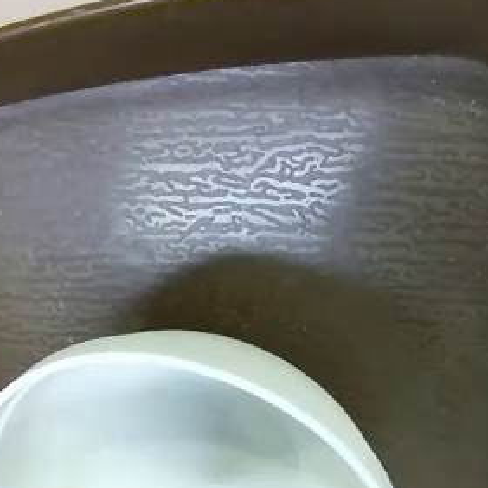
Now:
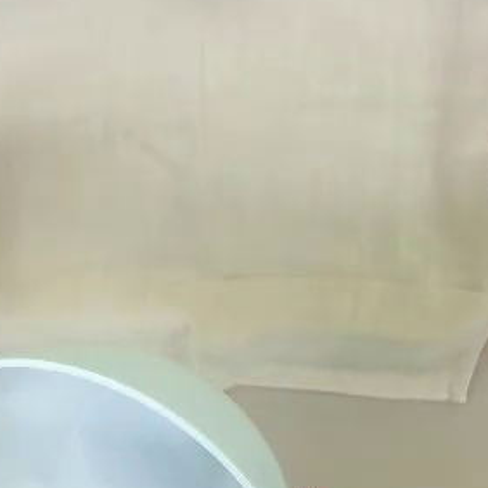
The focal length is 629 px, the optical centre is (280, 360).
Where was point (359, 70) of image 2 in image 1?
[311, 443]
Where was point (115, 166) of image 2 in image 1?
out of view
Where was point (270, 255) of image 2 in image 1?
out of view
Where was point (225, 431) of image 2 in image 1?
moved
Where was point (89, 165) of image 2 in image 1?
out of view
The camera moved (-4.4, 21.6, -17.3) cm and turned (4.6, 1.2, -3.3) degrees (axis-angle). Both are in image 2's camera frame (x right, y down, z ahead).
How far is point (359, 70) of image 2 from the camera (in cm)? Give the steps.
Same point in image 1: (311, 443)
Lens distortion: too large to triangulate
Depth: about 35.3 cm
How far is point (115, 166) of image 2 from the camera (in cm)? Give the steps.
Same point in image 1: out of view, so can't triangulate
Depth: about 40.2 cm
